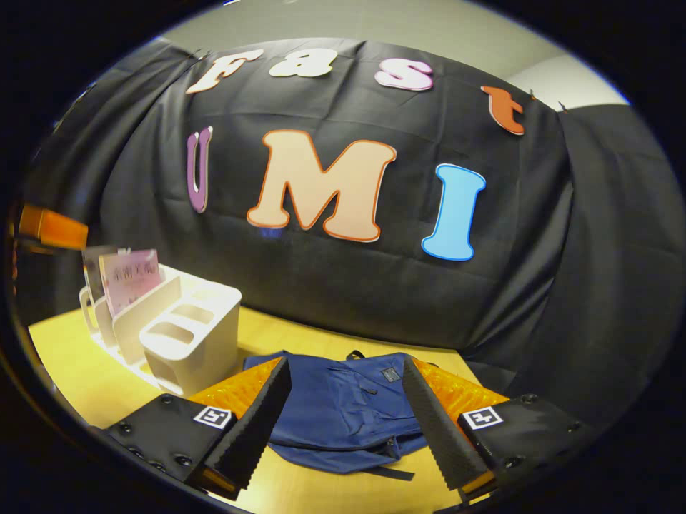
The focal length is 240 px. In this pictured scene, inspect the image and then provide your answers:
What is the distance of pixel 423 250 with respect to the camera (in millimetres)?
580

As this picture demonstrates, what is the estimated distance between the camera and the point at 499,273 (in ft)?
1.888

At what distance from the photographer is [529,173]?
20.06 inches

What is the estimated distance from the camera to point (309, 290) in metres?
0.642

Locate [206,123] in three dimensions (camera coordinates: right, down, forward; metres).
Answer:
(-0.409, -0.450, 0.478)

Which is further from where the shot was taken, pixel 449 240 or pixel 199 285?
pixel 449 240

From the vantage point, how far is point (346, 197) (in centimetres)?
56.0

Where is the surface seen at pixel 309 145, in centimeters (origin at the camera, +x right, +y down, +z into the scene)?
(-8.9, -32.8, 53.0)

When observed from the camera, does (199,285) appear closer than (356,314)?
Yes

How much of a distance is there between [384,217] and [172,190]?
25.76 inches

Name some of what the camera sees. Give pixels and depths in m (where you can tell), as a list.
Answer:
- pink book [130,278]
- bookshelf [179,332]
- blue schoolbag [346,410]: 0.289 m

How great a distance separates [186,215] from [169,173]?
169 mm

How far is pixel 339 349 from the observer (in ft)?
1.882

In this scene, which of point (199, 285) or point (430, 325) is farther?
point (430, 325)

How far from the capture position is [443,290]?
1.968ft

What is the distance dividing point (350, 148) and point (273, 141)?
0.212 meters

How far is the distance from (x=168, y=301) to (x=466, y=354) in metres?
0.881

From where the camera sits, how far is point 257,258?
63.0 centimetres
